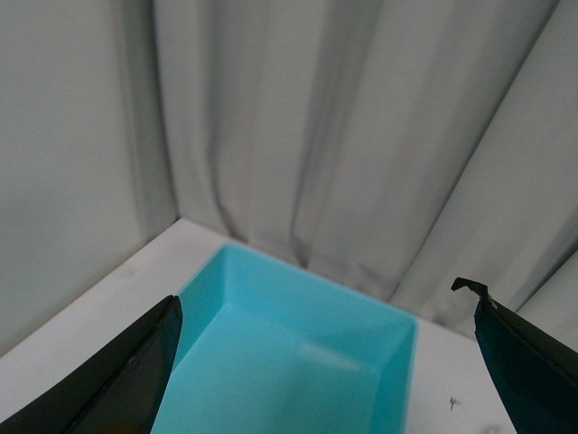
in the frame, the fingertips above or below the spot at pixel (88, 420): Above
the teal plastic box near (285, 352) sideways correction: Left: 1.2 cm
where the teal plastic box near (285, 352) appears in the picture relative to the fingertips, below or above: Below
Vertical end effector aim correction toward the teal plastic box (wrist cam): Down
